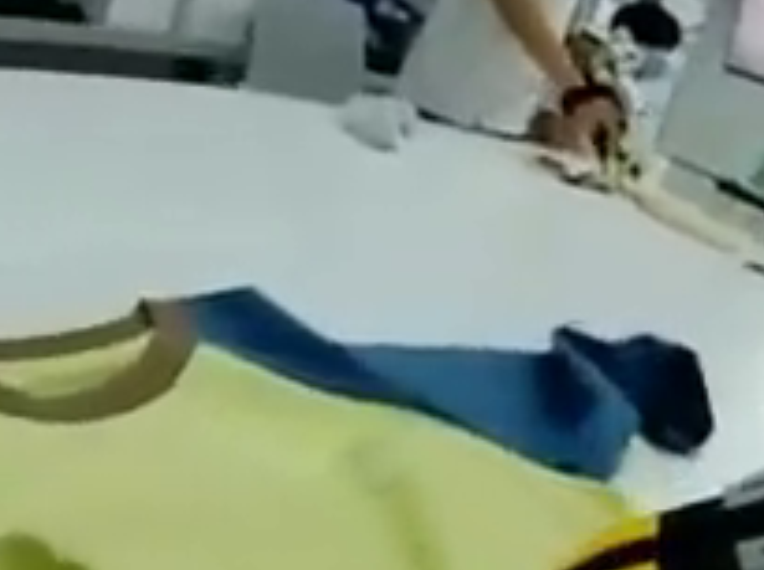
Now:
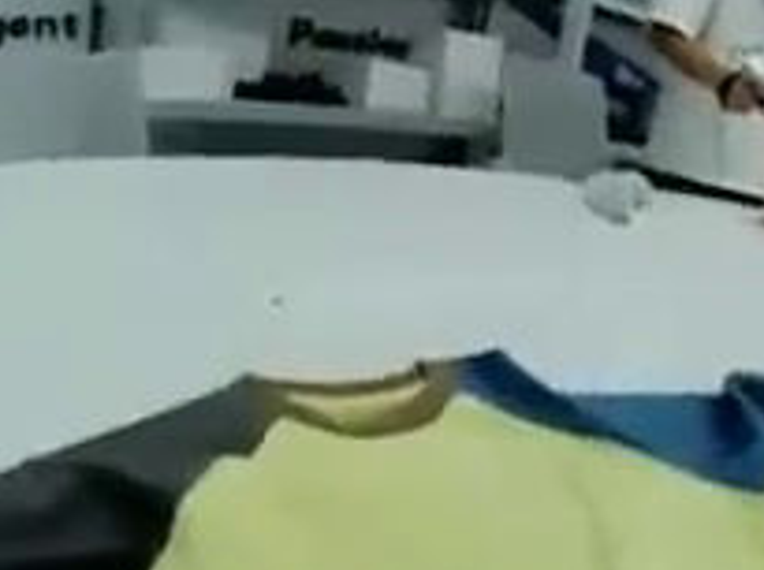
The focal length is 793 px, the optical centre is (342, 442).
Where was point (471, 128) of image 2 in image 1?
[216, 50]
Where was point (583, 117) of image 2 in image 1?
[339, 44]
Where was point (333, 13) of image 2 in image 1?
out of view
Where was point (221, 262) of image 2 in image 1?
out of view
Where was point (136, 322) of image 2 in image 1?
out of view
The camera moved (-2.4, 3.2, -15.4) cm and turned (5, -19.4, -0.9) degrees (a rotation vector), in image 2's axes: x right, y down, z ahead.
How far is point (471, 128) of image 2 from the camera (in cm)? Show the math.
In image 1: (216, 50)
Lens distortion: too large to triangulate
Estimated depth: about 241.1 cm
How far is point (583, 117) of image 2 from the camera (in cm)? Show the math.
In image 1: (339, 44)
Lens distortion: too large to triangulate
Estimated depth: about 241.9 cm
